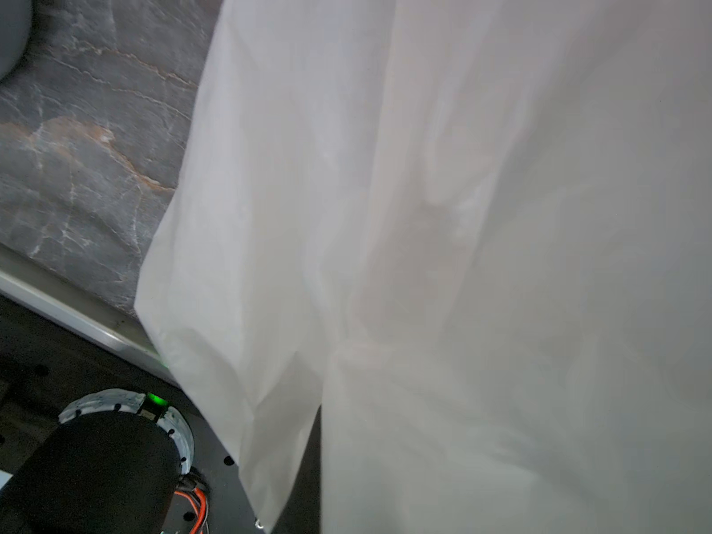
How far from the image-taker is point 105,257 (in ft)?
0.45

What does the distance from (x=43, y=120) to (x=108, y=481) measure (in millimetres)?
145

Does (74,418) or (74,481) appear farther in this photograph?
(74,418)

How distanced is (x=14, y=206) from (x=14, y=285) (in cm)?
3.4

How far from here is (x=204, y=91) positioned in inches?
5.09

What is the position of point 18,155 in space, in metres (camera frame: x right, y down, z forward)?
(-0.148, -0.045, 0.119)

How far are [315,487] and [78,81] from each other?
171mm

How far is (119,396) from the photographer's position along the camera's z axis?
0.14 m

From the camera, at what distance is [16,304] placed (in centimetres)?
12.9

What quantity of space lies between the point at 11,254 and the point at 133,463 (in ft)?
0.35

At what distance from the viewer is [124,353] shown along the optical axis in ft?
0.47

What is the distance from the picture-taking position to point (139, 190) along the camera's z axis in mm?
133

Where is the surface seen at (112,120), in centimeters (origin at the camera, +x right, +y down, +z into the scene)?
(-10.9, -6.1, 12.5)

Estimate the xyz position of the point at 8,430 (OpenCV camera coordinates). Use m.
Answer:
(-0.165, 0.073, 0.133)

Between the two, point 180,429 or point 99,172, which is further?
point 180,429

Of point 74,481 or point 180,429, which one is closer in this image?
point 74,481

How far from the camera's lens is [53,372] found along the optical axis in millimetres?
134

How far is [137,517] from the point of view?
12.0 centimetres

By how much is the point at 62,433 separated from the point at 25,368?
36 mm

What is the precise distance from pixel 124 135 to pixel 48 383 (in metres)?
0.12

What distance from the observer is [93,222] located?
0.13 m
